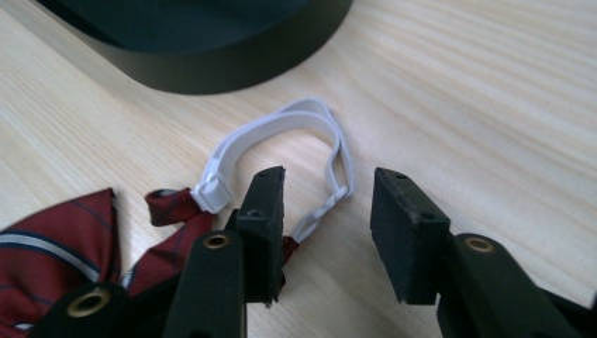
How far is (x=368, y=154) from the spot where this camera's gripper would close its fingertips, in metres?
0.03

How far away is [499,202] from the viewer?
0.11m

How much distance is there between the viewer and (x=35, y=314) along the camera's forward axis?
10.9cm

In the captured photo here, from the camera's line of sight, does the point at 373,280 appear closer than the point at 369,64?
Yes

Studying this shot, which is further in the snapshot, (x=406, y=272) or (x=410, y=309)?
(x=410, y=309)

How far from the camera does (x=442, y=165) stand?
12.1 centimetres

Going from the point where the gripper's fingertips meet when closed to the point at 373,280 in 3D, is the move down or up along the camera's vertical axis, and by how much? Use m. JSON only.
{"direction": "down", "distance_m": 0.034}

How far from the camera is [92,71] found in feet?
0.53

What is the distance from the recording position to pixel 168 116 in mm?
145

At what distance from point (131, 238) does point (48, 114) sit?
0.279 ft

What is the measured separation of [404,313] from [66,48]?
212 millimetres

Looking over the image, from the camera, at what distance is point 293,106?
0.433 ft

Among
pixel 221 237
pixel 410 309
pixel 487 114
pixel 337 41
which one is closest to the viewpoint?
pixel 221 237

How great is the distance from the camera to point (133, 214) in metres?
0.13

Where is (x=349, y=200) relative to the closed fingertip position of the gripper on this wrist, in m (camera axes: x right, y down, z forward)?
(0.012, 0.006, 0.009)

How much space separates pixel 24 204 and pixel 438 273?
16.9cm

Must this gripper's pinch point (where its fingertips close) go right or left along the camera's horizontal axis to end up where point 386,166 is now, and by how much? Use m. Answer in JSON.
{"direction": "right", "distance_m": 0.027}

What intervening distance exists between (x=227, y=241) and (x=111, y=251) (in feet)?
0.27

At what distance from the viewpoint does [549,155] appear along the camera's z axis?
0.386ft

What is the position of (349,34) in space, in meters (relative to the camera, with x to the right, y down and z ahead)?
(0.025, -0.066, 0.150)

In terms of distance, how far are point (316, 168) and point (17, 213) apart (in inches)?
5.29

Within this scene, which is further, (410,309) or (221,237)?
(410,309)

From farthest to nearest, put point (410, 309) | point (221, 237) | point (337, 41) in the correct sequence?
point (337, 41) → point (410, 309) → point (221, 237)

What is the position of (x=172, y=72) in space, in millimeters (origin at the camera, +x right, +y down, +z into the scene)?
(-54, -41, 131)

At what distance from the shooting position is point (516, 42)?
0.451 ft

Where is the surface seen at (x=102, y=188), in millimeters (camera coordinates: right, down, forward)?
(-87, 9, 135)

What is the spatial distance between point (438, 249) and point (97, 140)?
0.15 metres
